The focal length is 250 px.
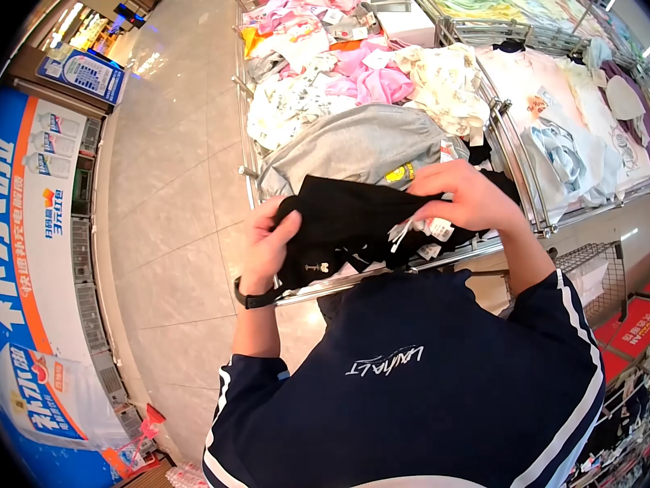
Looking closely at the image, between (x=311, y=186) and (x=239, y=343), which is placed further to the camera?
(x=239, y=343)

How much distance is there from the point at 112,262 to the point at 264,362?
134.82 inches

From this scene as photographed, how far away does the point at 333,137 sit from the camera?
0.58m

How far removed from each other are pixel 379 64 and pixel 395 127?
0.27m

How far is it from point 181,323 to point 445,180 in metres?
2.22

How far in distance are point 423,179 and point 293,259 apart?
516 millimetres

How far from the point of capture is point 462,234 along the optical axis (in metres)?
0.54

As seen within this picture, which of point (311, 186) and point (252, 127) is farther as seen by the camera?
point (252, 127)

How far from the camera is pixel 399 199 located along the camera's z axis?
0.863 feet

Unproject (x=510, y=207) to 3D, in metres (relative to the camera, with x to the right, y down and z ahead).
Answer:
(0.210, -0.044, 0.224)

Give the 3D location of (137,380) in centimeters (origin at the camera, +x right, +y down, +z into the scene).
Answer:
(-238.3, 165.5, 208.9)

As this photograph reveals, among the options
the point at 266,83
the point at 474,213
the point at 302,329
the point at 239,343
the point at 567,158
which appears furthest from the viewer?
the point at 302,329

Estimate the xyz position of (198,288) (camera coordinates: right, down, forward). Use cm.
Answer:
(-96.8, 33.2, 170.3)

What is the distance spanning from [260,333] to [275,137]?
564 millimetres

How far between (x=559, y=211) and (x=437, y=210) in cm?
62.5

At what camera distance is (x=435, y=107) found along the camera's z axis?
1.744 ft

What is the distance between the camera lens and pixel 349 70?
60.1cm

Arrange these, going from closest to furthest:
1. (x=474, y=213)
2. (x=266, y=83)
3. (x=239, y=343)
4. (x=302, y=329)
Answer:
(x=474, y=213), (x=239, y=343), (x=266, y=83), (x=302, y=329)

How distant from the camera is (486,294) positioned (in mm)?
1416

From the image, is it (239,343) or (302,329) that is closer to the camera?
(239,343)

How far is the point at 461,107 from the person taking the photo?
494 millimetres

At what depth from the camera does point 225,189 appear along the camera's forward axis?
1709mm

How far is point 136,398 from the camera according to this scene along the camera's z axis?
205.9 centimetres
